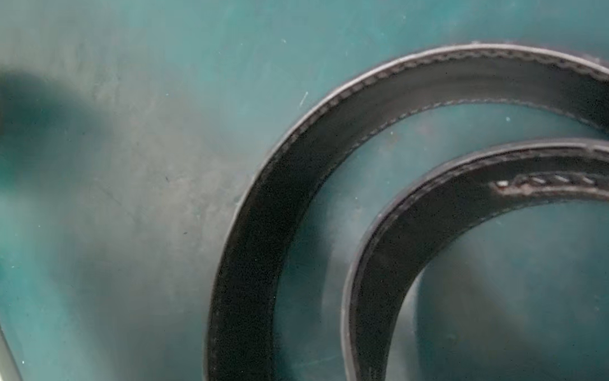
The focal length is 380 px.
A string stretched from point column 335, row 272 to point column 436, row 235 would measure 2 inches.
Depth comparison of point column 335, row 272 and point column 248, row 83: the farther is point column 248, row 83.
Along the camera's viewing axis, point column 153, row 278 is 8 inches out.
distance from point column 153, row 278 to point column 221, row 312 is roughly 3 inches
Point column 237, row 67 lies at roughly 8 inches from the camera.
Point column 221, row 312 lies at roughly 6 inches from the camera.
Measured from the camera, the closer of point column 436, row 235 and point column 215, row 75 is point column 436, row 235.
